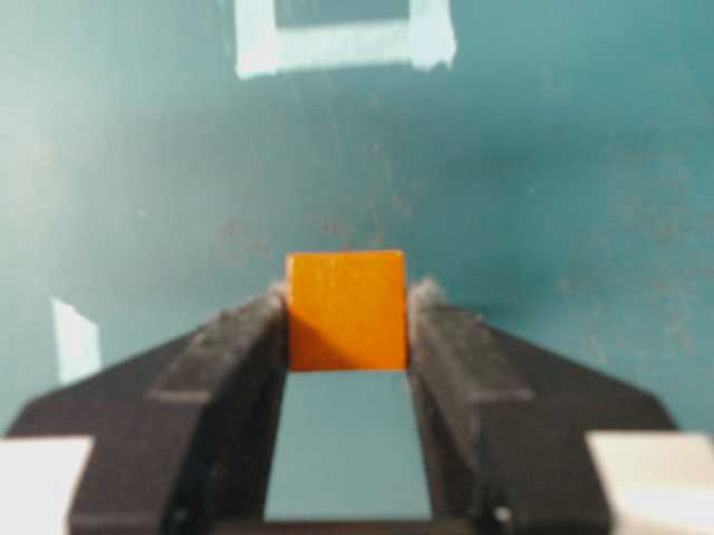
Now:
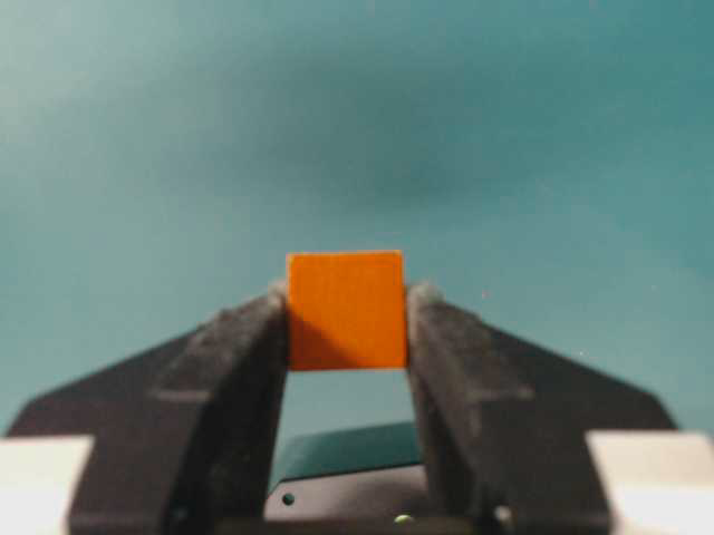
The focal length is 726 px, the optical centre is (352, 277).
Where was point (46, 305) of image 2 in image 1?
out of view
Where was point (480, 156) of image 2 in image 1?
out of view
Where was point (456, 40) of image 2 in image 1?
out of view
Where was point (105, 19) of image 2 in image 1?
out of view
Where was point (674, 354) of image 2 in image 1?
out of view
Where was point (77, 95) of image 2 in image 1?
out of view
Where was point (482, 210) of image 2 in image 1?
out of view
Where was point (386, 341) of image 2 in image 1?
moved
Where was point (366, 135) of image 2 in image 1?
out of view
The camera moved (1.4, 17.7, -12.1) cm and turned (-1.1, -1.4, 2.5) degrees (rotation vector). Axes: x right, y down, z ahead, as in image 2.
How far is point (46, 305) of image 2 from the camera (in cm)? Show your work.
Match in image 1: out of view, so can't triangulate
Estimated depth: about 32.9 cm
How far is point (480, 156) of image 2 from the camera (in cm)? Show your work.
Match in image 1: out of view, so can't triangulate
Estimated depth: about 32.2 cm
